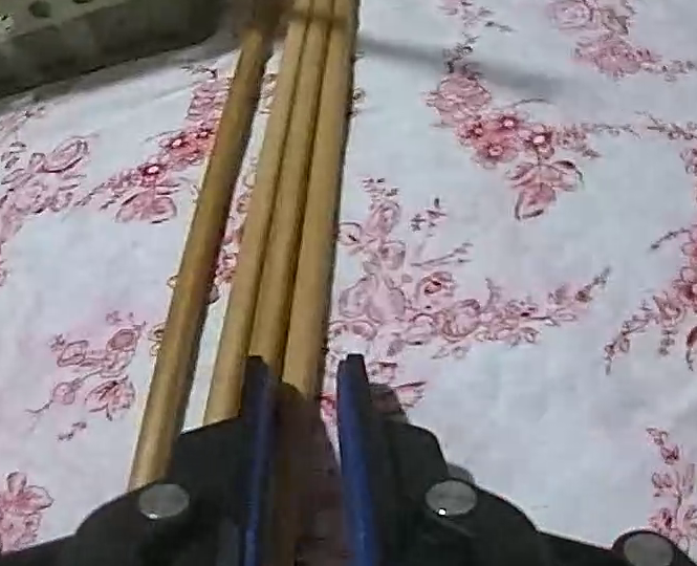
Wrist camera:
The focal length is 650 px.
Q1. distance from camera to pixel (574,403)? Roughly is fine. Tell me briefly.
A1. Approximately 12 centimeters.

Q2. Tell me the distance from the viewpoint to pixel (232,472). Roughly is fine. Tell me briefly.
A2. 9 centimeters, roughly.

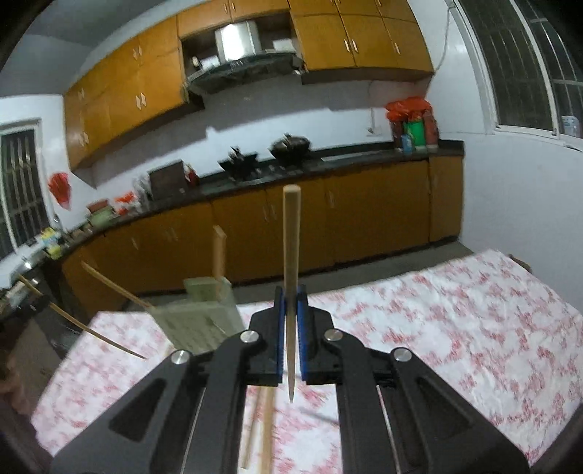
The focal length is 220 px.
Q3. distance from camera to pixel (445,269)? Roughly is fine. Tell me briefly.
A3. Approximately 44 centimeters.

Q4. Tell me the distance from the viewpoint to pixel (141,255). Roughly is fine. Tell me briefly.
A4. 157 centimeters, roughly.

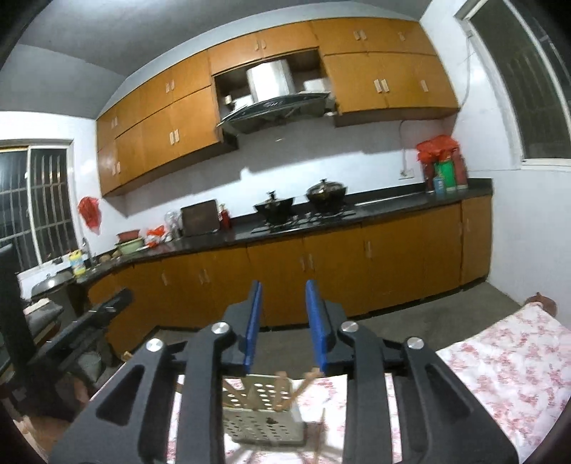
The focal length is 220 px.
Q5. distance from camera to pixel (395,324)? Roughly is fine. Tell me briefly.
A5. Approximately 127 centimeters.

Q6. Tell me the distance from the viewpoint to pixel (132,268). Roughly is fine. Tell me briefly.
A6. 162 centimeters, roughly.

